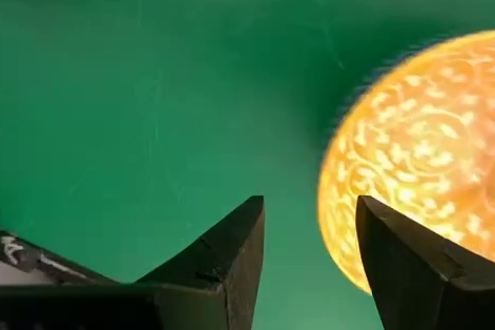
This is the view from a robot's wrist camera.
To bring the tool in line with the orange patterned bowl at [478, 140], nudge it right.
The along-axis distance from the fingertips to the orange patterned bowl at [478, 140] works out to 5.0cm.
In the camera picture, the vertical way to aim at the orange patterned bowl at [478, 140] is up.
